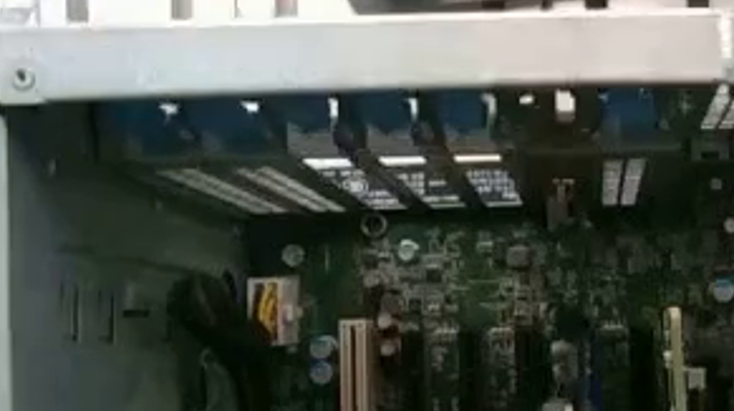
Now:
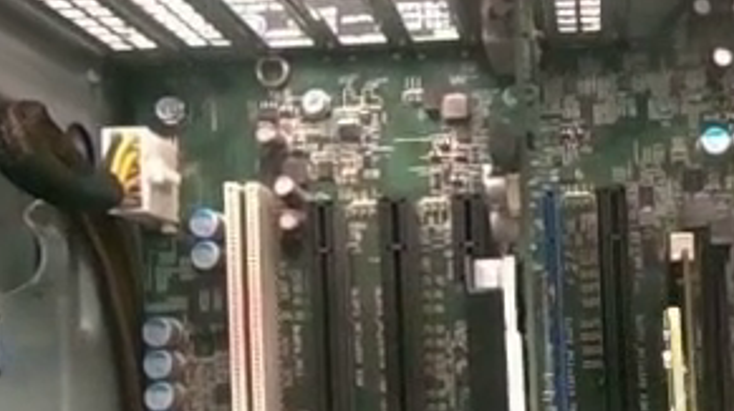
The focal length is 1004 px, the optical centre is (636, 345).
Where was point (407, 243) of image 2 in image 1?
[479, 365]
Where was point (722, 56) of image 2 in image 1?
[731, 225]
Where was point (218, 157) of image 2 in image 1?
[330, 291]
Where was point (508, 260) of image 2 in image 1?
[568, 405]
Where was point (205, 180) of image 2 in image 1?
[320, 309]
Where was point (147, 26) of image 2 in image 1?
[286, 204]
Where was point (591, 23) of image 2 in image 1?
[628, 201]
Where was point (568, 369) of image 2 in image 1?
out of view
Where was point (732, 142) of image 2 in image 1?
out of view
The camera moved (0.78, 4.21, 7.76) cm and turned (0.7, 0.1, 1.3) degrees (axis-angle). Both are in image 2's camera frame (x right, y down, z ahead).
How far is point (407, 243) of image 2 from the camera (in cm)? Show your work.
In image 1: (479, 365)
Lens distortion: small
With the camera's turn undone = (479, 365) rotated by (-0.7, -0.1, -1.3) degrees = (478, 381)
Disparity in y = 381 − 243 = 138 px
Pixels from centre = 381 − 345 = 36 px
Depth = (focal length × move down − pixels from centre × move ahead) ÷ disparity = (1004 × 4.21 − 36 × 7.76) ÷ 138 = (4226.84 − 279.36) ÷ 138 = 3947.48 ÷ 138 = 28.6 cm
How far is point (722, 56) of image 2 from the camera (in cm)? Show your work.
In image 1: (731, 225)
Lens distortion: small
With the camera's turn undone = (731, 225) rotated by (-0.7, -0.1, -1.3) degrees = (726, 235)
Disparity in y = 235 − 56 = 179 px
Pixels from centre = 235 − 345 = -110 px
Depth = (focal length × move down − pixels from centre × move ahead) ÷ disparity = (1004 × 4.21 − (-110) × 7.76) ÷ 179 = (4226.84 − (-853.6)) ÷ 179 = 5080.44 ÷ 179 = 28.4 cm
